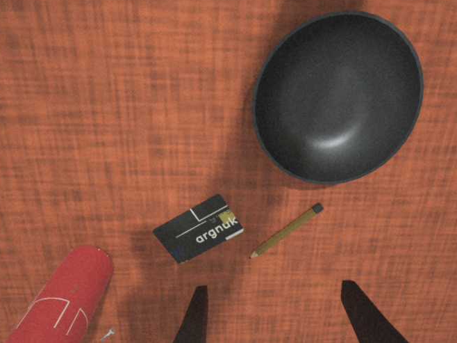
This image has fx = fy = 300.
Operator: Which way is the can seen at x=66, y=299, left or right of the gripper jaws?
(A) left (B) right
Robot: A
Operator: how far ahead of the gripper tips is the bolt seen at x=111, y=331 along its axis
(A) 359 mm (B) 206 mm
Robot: B
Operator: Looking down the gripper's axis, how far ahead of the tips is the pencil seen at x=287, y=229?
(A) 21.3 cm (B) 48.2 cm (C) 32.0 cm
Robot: A
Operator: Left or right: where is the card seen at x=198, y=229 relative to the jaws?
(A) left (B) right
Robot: A
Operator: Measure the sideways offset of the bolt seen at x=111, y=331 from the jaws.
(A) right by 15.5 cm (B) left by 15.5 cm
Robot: B
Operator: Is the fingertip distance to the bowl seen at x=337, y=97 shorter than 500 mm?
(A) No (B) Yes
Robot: B
